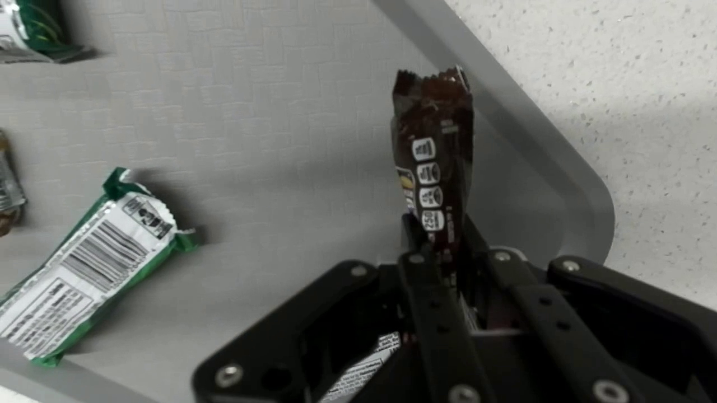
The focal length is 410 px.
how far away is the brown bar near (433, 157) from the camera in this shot 13.5 centimeters
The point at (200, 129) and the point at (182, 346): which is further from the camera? the point at (182, 346)
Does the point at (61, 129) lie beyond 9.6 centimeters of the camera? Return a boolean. true
